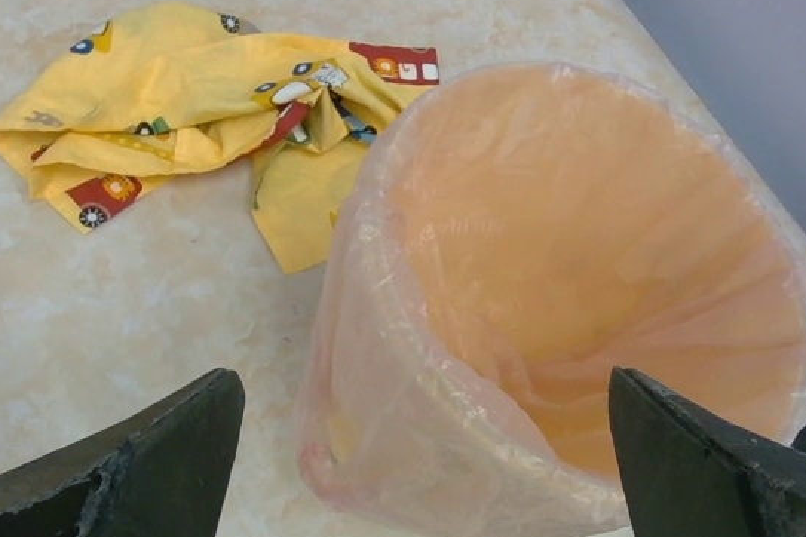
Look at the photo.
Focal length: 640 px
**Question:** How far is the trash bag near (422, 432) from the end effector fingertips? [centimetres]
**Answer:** 12.3 centimeters

